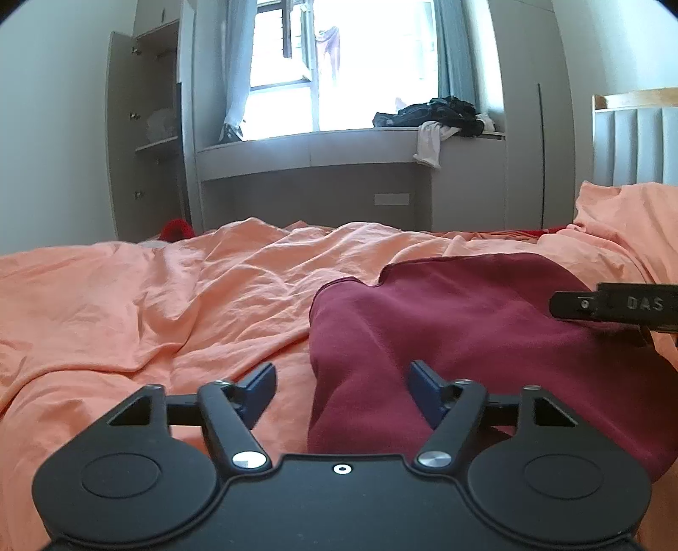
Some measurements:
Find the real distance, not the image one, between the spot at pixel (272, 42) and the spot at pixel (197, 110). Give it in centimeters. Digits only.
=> 104.0
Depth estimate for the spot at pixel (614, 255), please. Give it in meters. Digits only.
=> 0.364
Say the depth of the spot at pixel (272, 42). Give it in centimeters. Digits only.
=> 191.1
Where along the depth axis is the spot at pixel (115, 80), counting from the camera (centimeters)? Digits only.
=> 127.9
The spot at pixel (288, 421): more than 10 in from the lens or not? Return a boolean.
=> false
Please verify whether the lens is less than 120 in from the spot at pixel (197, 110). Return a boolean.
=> true
